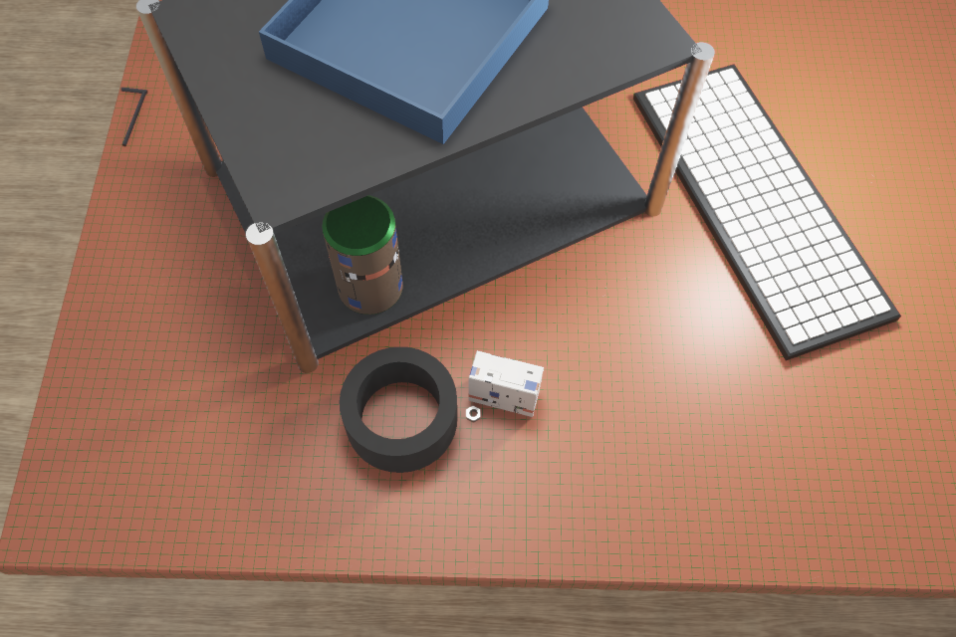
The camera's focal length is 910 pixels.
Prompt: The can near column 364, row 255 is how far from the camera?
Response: The distance between the lens and the can near column 364, row 255 is 81.3 centimetres.

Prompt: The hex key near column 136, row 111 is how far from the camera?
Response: The distance between the lens and the hex key near column 136, row 111 is 103.8 centimetres.

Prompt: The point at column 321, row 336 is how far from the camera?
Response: The distance between the lens and the point at column 321, row 336 is 90.5 centimetres.

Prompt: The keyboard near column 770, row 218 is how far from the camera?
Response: The distance between the lens and the keyboard near column 770, row 218 is 96.6 centimetres.

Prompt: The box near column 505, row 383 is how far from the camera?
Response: The distance between the lens and the box near column 505, row 383 is 83.1 centimetres.

